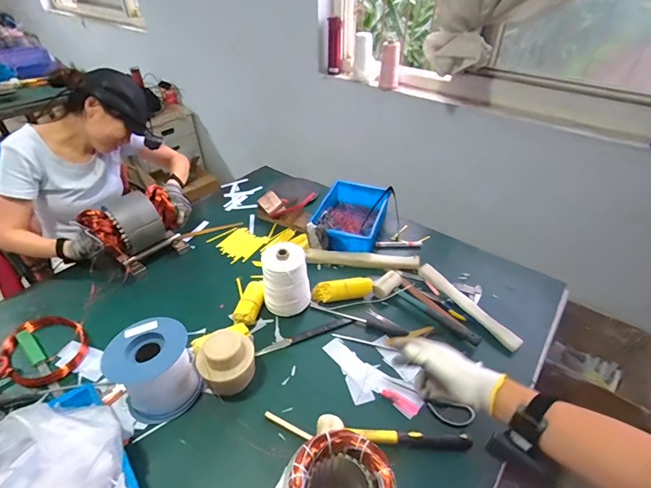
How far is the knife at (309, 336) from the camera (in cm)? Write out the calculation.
Edge pixels: (256, 353), (351, 319)
Physical span parallel to the image plane: about 24.0 cm
Apparent span = sqrt((351 - 256)^2 + (353 - 319)^2) = 101 px
Focal length: about 360 px
Distance from the camera = focal length * physical span / apparent span = 360 * 24.0 / 101 = 85.5 cm
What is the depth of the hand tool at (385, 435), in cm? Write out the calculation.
Edge pixels: (316, 422), (472, 446)
Physical span parallel to the image plane: about 29.2 cm
Apparent span = sqrt((472 - 316)^2 + (446 - 422)^2) = 158 px
Distance from the camera = focal length * physical span / apparent span = 360 * 29.2 / 158 = 66.5 cm
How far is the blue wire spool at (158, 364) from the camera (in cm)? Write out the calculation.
Edge pixels: (128, 326), (187, 411)
Physical span parallel to the image plane: about 20.7 cm
Apparent span = sqrt((187 - 128)^2 + (411 - 326)^2) = 103 px
Distance from the camera = focal length * physical span / apparent span = 360 * 20.7 / 103 = 72.3 cm
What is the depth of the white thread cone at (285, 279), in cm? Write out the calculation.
Edge pixels: (282, 242), (289, 317)
Physical span parallel to the image plane: about 18.6 cm
Apparent span = sqrt((289 - 282)^2 + (317 - 242)^2) = 75 px
Distance from the camera = focal length * physical span / apparent span = 360 * 18.6 / 75 = 89.3 cm
